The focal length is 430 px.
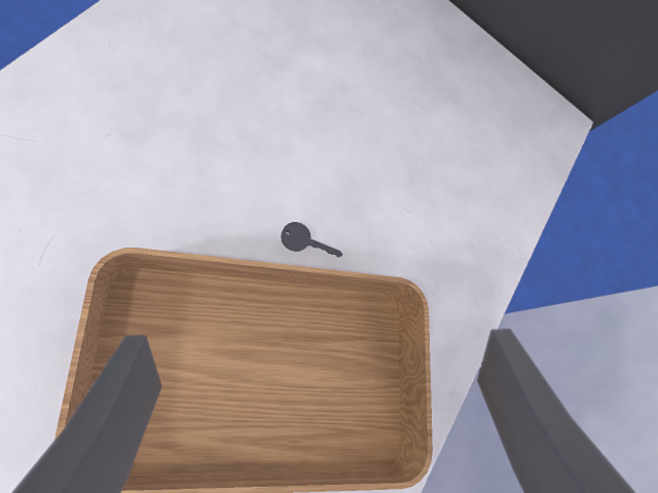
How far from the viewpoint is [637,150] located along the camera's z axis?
1.549m

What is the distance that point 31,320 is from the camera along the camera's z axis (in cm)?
32.2

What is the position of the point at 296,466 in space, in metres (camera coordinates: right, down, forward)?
(-0.026, 0.179, 0.346)

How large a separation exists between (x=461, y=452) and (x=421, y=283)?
65.0 cm

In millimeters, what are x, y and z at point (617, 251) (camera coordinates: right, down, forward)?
(935, 15, 1383)

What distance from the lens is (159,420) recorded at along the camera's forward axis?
326 mm

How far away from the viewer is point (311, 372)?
36.9cm

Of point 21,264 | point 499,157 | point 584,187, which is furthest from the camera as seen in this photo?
point 584,187

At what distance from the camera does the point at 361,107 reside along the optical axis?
1.526 ft

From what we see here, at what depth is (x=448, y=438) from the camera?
3.194ft

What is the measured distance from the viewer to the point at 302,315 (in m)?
0.381

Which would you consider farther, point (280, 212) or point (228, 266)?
point (280, 212)

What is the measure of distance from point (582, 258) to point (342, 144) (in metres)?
1.186

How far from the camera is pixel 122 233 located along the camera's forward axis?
14.08 inches

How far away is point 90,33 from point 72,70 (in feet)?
0.144

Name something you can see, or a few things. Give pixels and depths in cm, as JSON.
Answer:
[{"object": "bin", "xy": [264, 373], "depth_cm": 35.8}, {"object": "key", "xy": [302, 239], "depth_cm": 39.9}]

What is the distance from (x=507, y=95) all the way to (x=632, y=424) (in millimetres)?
508

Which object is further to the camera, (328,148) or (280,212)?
(328,148)
